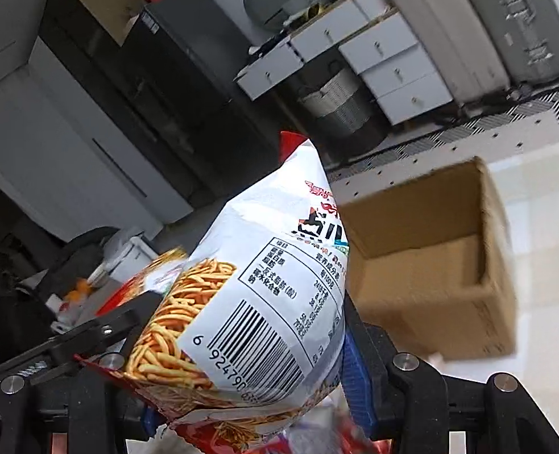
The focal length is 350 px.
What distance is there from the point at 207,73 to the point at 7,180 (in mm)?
2495

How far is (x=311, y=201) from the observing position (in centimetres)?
10.6

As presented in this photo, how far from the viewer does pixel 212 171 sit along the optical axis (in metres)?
2.894

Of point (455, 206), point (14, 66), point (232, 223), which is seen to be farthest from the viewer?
point (14, 66)

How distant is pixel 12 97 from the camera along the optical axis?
9.202ft

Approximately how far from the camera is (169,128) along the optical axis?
2.719 metres

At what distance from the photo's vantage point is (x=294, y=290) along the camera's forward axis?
0.291 ft

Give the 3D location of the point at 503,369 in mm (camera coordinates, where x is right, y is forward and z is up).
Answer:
(208, 254, -133)

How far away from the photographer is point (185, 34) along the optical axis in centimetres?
194.7

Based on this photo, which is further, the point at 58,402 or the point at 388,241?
the point at 388,241

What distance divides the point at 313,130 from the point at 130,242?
144.6 cm

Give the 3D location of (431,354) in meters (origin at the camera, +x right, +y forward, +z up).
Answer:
(0.147, 0.297, -0.123)

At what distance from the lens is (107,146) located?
3287 mm

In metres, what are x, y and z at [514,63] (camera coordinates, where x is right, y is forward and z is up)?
(1.092, 1.193, 0.718)

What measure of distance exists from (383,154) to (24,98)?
3.681 metres

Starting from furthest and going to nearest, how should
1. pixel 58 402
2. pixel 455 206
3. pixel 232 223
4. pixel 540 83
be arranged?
pixel 540 83
pixel 455 206
pixel 232 223
pixel 58 402

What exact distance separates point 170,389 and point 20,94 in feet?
13.895

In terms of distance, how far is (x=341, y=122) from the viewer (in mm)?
1925

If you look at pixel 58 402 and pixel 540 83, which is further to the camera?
pixel 540 83

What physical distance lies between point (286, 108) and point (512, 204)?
6.490ft

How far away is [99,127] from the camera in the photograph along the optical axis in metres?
3.107

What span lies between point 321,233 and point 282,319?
0.029m

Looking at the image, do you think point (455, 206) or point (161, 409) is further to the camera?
point (455, 206)
